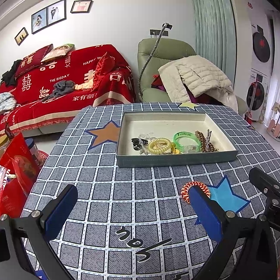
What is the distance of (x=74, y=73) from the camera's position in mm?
1376

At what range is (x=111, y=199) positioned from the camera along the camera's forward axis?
213 mm

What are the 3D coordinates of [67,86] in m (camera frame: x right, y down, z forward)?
(-0.794, -0.618, 1.244)

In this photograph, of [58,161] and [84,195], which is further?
[58,161]

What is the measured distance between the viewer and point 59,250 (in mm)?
122

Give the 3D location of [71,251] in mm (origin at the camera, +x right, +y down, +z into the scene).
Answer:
(-101, 167, 126)

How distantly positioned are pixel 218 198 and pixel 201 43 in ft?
6.348

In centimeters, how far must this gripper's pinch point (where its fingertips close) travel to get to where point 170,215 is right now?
11.4

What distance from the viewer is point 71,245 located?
0.134m

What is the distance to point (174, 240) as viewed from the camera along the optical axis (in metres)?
0.150

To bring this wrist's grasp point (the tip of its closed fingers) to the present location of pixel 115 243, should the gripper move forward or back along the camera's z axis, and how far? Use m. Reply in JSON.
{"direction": "forward", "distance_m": 0.020}

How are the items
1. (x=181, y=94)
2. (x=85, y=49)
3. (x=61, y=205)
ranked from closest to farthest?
1. (x=61, y=205)
2. (x=181, y=94)
3. (x=85, y=49)

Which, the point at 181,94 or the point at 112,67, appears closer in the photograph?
the point at 181,94

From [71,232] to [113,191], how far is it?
0.360 feet

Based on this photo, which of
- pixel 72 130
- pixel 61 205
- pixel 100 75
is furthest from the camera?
pixel 100 75

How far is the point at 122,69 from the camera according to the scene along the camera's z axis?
1.356 metres

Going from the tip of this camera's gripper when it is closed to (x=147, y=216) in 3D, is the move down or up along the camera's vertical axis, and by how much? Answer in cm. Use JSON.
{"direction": "down", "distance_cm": 7.9}

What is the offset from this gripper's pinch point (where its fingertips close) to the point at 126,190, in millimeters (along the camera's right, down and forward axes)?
(-17, 50, 101)

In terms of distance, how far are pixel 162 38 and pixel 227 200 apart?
159.9 centimetres

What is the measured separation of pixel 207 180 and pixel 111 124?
0.331 meters

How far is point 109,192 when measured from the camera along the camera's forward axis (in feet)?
0.738

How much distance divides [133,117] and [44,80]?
1726mm

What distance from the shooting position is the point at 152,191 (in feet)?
0.741

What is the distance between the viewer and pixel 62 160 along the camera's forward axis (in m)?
0.291

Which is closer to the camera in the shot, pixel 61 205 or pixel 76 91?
pixel 61 205

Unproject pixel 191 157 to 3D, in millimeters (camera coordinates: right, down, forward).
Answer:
(108, 35, 261)

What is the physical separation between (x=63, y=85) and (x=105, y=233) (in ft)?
4.951
